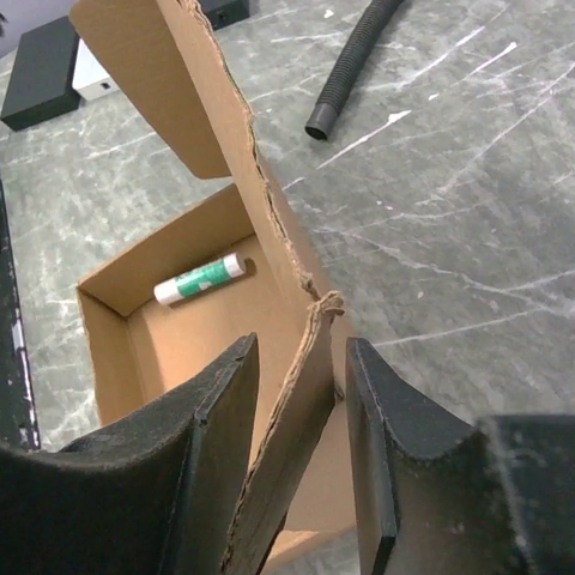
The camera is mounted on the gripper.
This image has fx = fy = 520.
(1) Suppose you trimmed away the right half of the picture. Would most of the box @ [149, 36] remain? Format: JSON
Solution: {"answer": "yes"}
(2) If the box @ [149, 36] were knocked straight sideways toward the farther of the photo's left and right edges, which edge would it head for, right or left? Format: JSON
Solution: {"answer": "right"}
